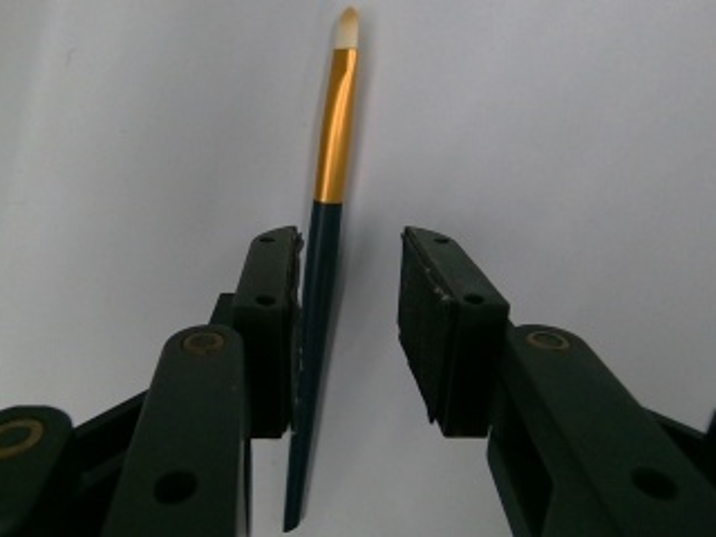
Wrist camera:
How far does pixel (609, 332) lie from the point of view of this shot? In cm, please. 13.4cm
Depth reading at pixel (303, 343)? In cm, please. 13.3cm
From where this photo was taken, how far away is pixel (520, 392)? In cm, please. 6.9cm
Say whether pixel (670, 392) sits closer to the lens than pixel (10, 104) does. Answer yes or no. no
Give me the depth of pixel (280, 66). In cm, please. 11.5cm
How far from the camera would you say pixel (354, 117) is? In cm, please. 11.8cm
I need the actual distance from pixel (354, 117) to pixel (609, 332), not the on-screen one. In cm, please. 8.8cm
